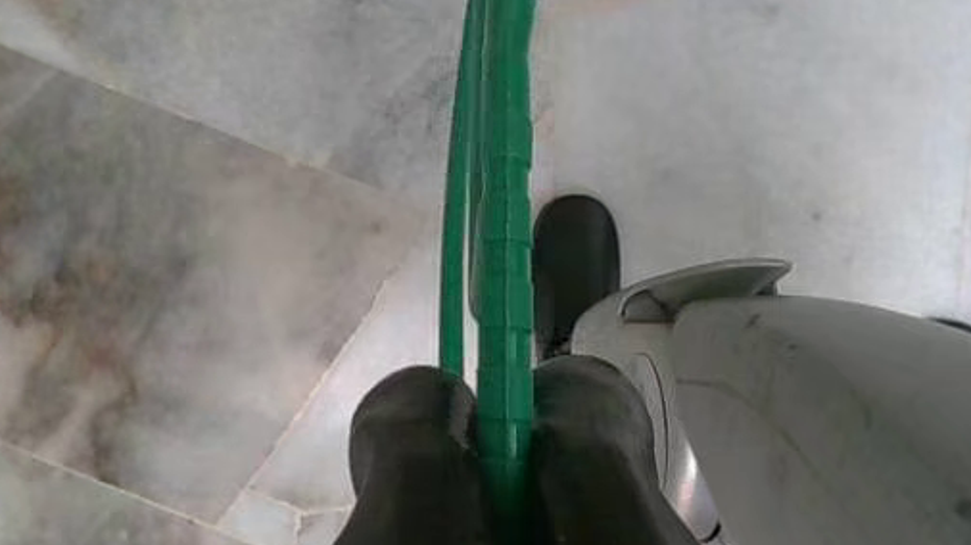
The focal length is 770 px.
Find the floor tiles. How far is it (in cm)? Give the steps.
Pixel: (66, 244)
Edges: (27, 450), (157, 109)
Size in pixels = √((157 - 27)² + (450 - 109)²) = 365 px
Physical size ≈ 31.7 cm
Depth = focal length × physical size / size in pixels = 770 × 31.7 / 365 = 66.9 cm
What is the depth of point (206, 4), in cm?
58.8
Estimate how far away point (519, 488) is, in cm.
7.4
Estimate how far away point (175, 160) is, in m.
0.616
